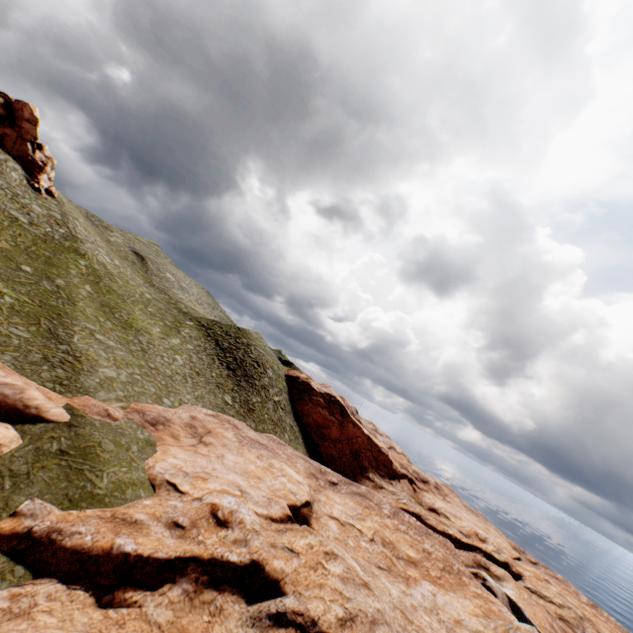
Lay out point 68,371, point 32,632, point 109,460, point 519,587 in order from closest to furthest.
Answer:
point 32,632 < point 109,460 < point 68,371 < point 519,587

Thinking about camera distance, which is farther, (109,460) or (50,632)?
(109,460)

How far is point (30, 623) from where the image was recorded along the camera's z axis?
36.7ft

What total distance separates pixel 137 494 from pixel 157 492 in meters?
1.37

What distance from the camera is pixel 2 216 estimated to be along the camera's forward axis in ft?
109

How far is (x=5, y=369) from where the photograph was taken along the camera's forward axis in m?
19.3

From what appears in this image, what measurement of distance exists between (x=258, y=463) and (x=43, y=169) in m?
51.1

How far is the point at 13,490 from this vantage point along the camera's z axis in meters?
15.0

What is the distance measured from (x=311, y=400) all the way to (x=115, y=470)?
35.3 meters

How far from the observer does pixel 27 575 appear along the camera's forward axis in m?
12.9

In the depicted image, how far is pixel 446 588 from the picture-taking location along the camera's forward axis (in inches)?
1070

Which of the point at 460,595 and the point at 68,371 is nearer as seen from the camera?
the point at 68,371

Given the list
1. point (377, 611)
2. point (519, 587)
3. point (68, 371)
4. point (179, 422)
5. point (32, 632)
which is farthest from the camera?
point (519, 587)

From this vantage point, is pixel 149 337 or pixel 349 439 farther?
pixel 349 439

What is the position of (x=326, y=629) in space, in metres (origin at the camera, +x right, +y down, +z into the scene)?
(0.47, 14.09, 14.24)

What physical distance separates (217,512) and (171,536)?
275 cm

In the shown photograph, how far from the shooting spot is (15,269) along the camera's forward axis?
2833 centimetres

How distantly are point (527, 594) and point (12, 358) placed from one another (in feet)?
165

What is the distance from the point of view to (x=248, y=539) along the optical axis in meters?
17.4

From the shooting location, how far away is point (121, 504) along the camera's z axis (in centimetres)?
1728

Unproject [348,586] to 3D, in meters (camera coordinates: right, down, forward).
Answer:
(1.75, 14.66, 17.22)

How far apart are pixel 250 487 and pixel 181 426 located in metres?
7.94

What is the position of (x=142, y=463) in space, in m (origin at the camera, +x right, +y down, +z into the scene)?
(-11.47, 9.70, 20.91)
